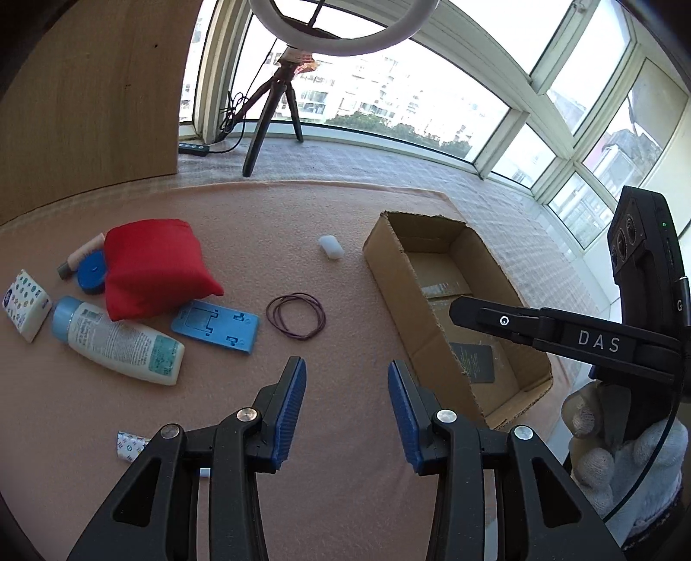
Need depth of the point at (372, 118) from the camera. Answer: Roughly 53.8 centimetres
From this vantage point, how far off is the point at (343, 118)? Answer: Roughly 51.4 centimetres
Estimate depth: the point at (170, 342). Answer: Roughly 17.2 centimetres
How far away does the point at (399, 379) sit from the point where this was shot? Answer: Roughly 9.7 centimetres
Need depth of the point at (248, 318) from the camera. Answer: Roughly 21.9 centimetres
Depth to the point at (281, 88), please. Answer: Roughly 30.2 centimetres
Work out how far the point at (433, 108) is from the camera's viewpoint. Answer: Roughly 56.0 centimetres
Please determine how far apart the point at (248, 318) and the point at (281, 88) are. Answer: Roughly 34.1 centimetres
